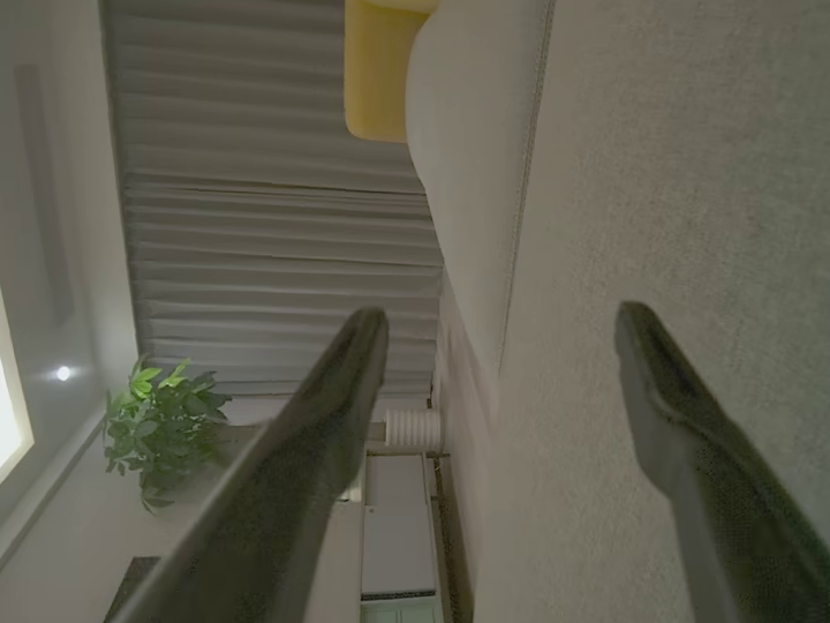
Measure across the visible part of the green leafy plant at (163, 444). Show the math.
Physical size ≈ 72.6 cm
Opposite edges: (158, 507), (169, 374)
Size in the image = √((169 - 158)² + (507 - 374)²) = 133 px
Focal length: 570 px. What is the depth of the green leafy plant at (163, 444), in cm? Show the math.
Distance = focal length × physical size / size in the image = 570 × 72.6 / 133 = 311.1 cm
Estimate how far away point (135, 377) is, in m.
3.268
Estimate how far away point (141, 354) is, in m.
3.789
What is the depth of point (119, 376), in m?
3.773
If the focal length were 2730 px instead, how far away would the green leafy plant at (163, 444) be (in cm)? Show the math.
Distance = focal length × physical size / size in the image = 2730 × 72.6 / 133 = 1490.2 cm
